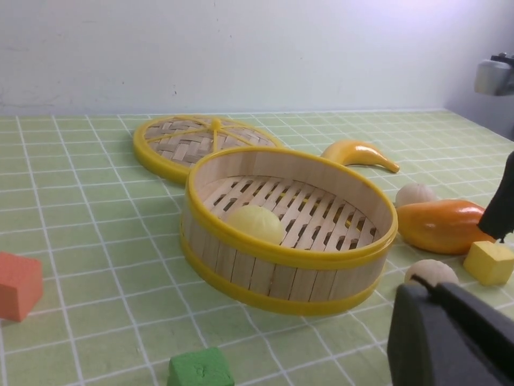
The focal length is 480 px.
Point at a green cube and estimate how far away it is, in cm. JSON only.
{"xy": [199, 368], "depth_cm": 32.1}
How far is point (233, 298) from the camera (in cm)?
43.7
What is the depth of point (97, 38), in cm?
71.5
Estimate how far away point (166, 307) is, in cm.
41.2
